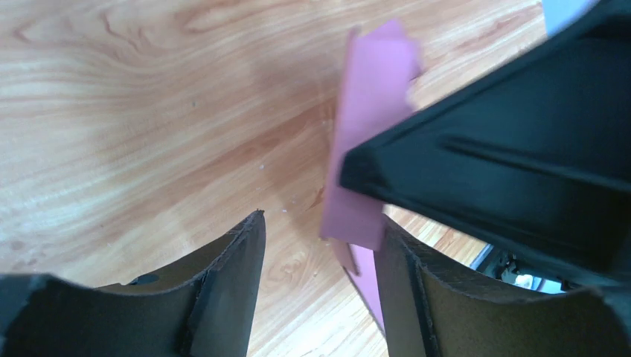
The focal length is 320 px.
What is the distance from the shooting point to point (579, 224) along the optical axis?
8.4cm

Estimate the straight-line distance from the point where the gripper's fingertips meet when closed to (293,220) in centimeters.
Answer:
11.7

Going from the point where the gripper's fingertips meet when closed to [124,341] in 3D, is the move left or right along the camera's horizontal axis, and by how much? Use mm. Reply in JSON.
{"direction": "left", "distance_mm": 29}

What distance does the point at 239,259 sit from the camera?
10.2 centimetres

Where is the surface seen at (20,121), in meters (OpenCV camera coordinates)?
(-0.157, -0.031, 0.166)

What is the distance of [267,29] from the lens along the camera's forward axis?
0.242m

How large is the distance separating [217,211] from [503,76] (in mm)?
193

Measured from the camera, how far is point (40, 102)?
170mm

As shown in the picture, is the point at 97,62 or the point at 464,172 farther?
the point at 97,62

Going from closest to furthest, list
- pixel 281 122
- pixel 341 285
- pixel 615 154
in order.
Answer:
pixel 615 154 < pixel 281 122 < pixel 341 285

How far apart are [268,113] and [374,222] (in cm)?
15.7

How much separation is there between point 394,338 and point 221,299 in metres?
0.059

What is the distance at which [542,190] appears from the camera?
0.089 metres

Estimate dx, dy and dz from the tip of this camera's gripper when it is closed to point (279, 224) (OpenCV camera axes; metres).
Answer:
(-0.032, 0.017, 0.107)

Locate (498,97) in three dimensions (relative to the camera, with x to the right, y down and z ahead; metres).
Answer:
(0.051, -0.024, 0.091)

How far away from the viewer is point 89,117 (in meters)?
0.182

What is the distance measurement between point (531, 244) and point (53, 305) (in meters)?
0.104

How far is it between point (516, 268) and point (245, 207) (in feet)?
1.388

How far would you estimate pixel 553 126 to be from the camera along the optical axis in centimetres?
8.6

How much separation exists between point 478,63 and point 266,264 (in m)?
0.362

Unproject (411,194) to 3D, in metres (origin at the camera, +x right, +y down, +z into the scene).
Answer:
(0.029, 0.004, 0.104)

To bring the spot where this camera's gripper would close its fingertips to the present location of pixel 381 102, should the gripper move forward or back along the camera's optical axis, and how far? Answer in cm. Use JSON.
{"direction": "back", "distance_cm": 3.3}

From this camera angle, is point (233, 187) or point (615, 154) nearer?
point (615, 154)

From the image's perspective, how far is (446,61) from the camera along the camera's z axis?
1.213 feet

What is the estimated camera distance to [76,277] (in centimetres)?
18.3

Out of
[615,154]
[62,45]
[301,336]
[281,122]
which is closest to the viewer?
[615,154]

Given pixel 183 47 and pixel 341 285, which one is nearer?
pixel 183 47
